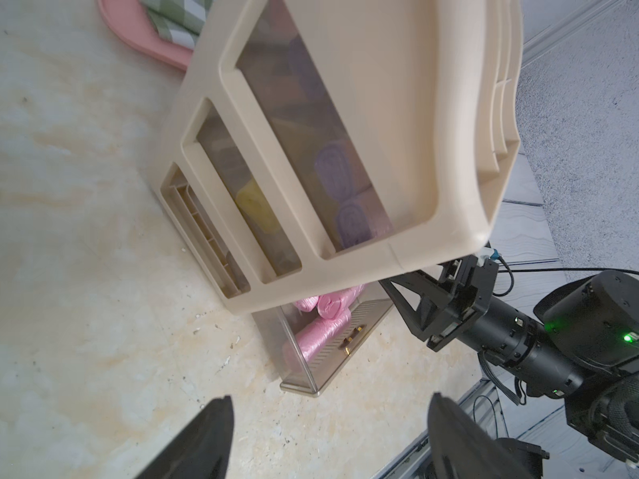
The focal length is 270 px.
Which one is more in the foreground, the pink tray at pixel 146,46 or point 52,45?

point 52,45

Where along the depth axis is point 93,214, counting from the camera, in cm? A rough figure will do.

23 centimeters

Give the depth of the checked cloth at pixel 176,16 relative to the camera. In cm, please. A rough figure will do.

32 centimeters

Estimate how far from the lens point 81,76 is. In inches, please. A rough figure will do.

10 inches

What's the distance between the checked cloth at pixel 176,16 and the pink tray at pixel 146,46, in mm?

58 millimeters

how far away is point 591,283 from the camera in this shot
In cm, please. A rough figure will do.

21 centimeters

